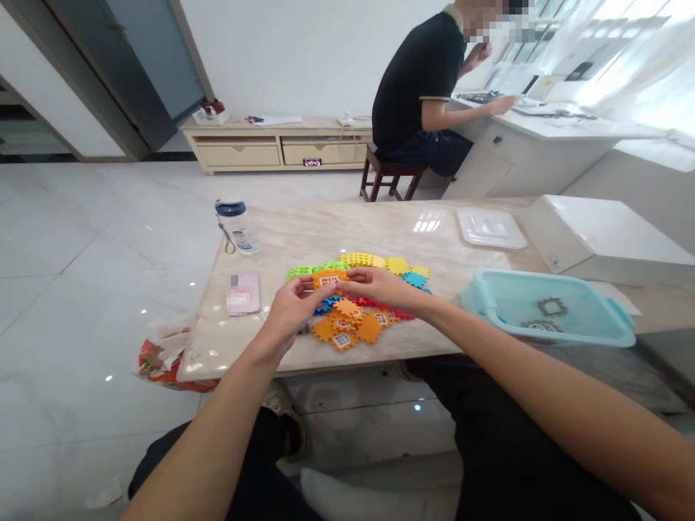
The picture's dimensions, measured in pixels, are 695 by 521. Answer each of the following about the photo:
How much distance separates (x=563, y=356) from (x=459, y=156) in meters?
1.276

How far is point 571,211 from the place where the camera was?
27.91 inches

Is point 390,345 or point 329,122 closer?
point 390,345

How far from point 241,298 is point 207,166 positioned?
5.734ft

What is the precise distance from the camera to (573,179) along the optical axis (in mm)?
1076

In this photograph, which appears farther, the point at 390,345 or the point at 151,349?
the point at 151,349

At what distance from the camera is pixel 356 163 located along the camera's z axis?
6.099ft

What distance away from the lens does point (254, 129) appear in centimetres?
147.5

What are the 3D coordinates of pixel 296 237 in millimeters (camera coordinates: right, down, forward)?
(-163, -97, 716)

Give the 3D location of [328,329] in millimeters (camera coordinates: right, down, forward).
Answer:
(-43, 198, 499)

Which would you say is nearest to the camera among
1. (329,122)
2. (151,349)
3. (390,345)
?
(390,345)

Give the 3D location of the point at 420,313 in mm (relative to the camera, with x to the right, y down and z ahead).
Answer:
(100, 98, 331)

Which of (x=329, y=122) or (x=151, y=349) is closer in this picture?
(x=151, y=349)

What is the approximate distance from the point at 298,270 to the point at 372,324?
253mm

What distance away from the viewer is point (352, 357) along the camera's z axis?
1.574 ft

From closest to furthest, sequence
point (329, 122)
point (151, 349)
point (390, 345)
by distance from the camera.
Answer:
point (390, 345) < point (151, 349) < point (329, 122)

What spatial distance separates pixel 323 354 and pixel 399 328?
0.180m

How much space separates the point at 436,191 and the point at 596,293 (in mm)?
1168

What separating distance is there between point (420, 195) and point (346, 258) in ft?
3.592

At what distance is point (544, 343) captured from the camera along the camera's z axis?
19.76 inches

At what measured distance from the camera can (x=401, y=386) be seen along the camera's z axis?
47.24 inches

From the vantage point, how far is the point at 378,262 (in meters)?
0.648

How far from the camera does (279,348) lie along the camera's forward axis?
29.1cm
